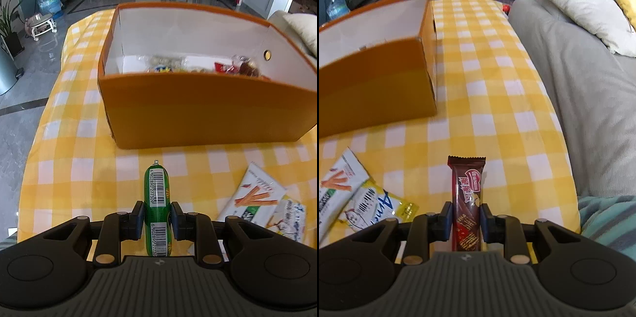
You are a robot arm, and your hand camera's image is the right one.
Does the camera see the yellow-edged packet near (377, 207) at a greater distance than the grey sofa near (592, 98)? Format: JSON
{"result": false}

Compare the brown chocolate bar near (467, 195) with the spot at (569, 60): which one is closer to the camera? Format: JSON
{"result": "brown chocolate bar near (467, 195)"}

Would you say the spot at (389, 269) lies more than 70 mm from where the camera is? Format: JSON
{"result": false}

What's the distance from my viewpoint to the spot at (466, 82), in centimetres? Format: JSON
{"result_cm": 25.2}

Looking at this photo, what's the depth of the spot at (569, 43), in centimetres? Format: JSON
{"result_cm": 39.3}

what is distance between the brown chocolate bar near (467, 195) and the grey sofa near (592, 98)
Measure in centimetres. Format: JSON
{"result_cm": 36.6}

